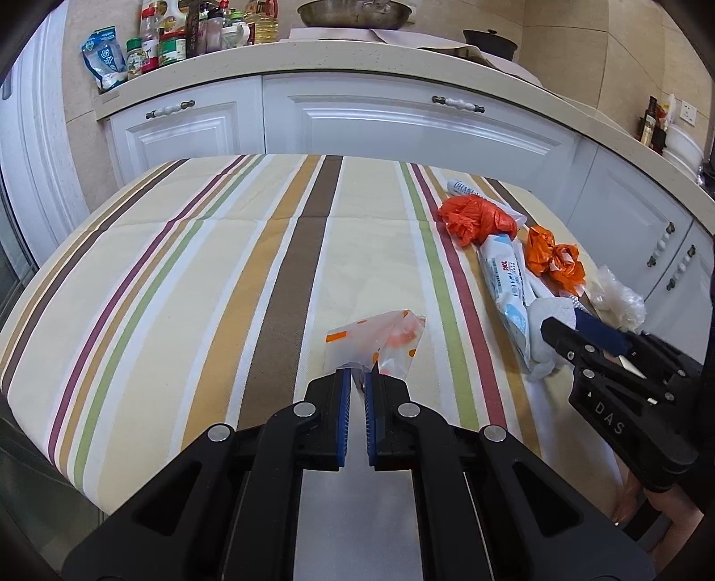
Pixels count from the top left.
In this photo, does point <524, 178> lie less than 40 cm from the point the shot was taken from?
nope
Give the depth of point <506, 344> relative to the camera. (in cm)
18.0 cm
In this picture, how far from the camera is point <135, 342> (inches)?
6.0 in
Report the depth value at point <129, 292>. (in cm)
18.5 cm
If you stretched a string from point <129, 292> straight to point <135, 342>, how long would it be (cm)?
6.3 cm
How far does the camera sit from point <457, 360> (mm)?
170 mm
